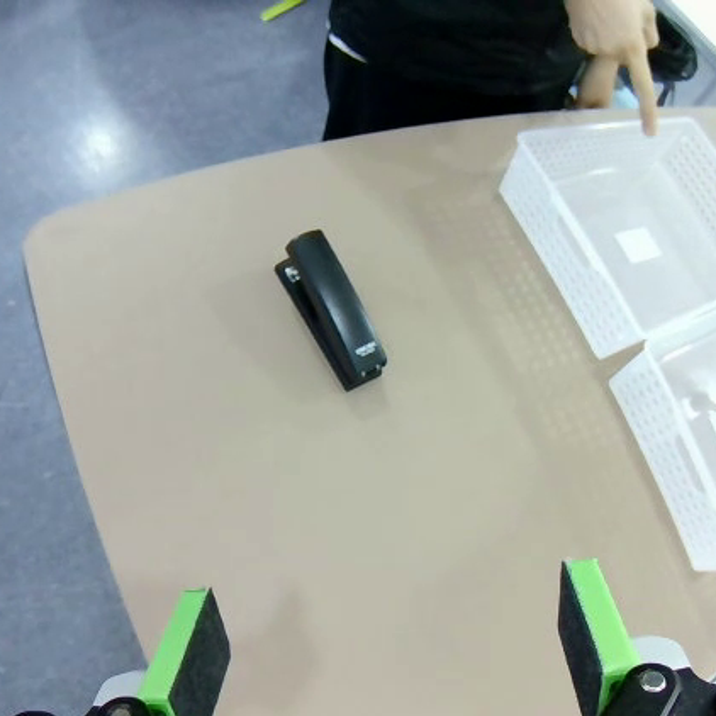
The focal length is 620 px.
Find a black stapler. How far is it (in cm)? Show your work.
Pixel: (314, 279)
Endpoints: (292, 239), (369, 379)
Size in pixels = sqrt((369 - 292)^2 + (379 - 239)^2) = 160 px
True size: about 11.7 cm
Depth = focal length * true size / size in pixels = 620 * 11.7 / 160 = 45.3 cm
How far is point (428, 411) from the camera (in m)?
0.477
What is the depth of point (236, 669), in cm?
39.4
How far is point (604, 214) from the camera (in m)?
0.580
